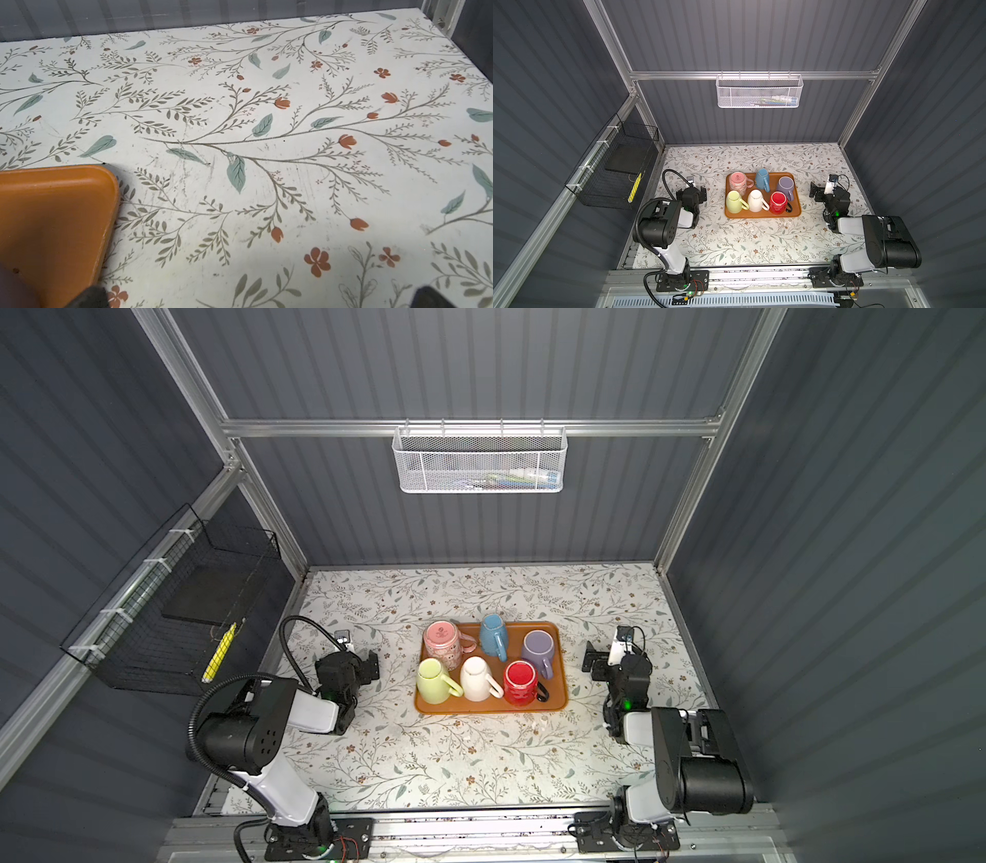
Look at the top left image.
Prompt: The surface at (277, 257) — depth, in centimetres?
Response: around 20.8 cm

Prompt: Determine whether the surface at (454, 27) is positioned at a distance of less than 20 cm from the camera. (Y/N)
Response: N

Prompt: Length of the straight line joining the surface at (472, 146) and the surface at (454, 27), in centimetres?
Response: around 25.7 cm

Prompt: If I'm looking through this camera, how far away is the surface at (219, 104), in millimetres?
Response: around 309 mm

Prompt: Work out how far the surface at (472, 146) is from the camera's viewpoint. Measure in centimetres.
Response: around 24.9 cm

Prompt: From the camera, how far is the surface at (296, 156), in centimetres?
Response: around 25.9 cm

